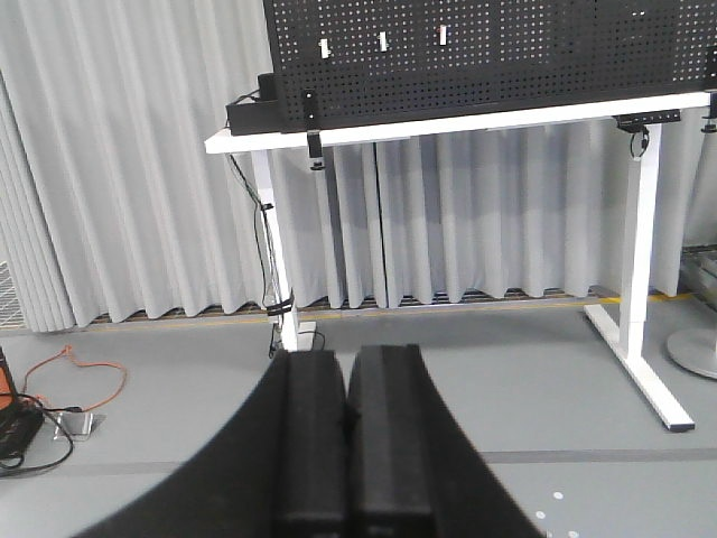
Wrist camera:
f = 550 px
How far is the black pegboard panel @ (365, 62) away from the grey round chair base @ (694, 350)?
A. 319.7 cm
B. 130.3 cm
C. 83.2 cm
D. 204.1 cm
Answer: B.
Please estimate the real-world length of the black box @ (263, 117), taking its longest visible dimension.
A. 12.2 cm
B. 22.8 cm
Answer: A.
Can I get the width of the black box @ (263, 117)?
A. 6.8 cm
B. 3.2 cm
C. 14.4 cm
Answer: A.
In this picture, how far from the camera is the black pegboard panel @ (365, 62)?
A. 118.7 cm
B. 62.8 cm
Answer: A.
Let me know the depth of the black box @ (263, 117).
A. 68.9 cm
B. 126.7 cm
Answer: B.
